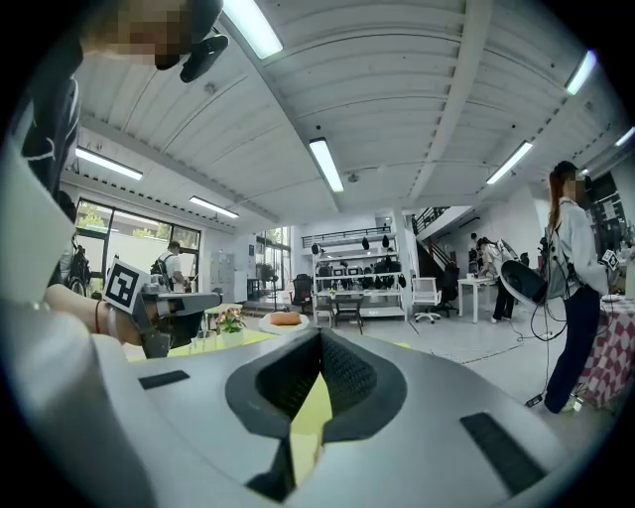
- How far from the camera would you say the surface at <191, 218> is? In m, please. A rough figure will do.
- ~3.5 m
- Can you tell how far the surface at <343, 277> is from the camera? In m, please. A rough figure will do.
- ~3.2 m
- Depth reading at the surface at <427, 136>? In m, please. A rough figure will do.
- ~1.6 m
